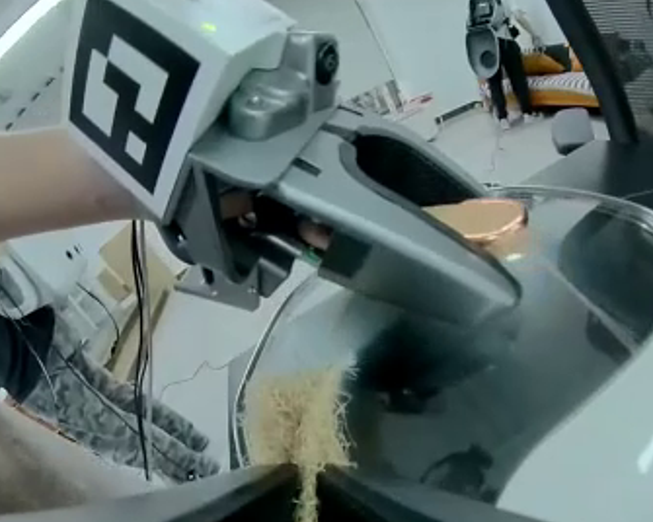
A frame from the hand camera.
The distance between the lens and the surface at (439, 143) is 10.3 ft.
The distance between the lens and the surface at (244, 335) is 5.8 ft.
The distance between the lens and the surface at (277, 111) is 0.4 ft.
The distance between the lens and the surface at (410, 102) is 11.4 ft.
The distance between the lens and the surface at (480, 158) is 7.7 ft.
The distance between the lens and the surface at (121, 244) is 11.0 ft.
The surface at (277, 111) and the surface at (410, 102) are 13.2 ft apart.
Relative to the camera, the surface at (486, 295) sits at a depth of 0.3 ft.
